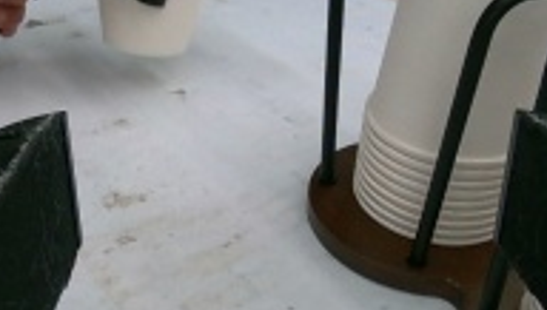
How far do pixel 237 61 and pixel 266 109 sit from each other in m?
0.072

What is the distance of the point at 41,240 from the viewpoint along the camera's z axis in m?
0.093

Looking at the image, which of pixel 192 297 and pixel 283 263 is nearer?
pixel 192 297

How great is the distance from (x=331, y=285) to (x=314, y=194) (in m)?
0.049

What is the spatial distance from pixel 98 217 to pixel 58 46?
0.686 feet

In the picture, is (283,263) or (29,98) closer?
(283,263)

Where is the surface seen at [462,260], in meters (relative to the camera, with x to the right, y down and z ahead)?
(0.078, 0.044, 0.261)

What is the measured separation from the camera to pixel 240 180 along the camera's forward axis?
0.322 meters

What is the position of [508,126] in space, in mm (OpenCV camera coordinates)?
(90, -11, 244)

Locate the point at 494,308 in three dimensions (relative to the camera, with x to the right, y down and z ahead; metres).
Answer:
(0.080, 0.056, 0.226)

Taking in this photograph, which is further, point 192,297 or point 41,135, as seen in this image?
point 192,297

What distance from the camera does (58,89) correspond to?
1.300 feet

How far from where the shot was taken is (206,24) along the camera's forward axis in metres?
0.499

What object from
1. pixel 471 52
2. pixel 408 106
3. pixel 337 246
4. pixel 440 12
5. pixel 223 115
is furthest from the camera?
pixel 223 115

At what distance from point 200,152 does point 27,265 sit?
25.5cm

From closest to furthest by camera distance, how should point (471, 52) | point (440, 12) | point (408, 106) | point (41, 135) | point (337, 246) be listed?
point (41, 135)
point (471, 52)
point (440, 12)
point (408, 106)
point (337, 246)

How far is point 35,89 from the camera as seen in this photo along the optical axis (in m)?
0.395

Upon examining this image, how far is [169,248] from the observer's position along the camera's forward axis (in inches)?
10.84

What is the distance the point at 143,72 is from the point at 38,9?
154 mm

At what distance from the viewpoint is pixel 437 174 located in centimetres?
23.3

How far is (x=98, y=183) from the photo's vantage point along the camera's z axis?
1.030 ft

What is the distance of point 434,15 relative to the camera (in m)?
0.229

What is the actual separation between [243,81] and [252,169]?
0.105 m
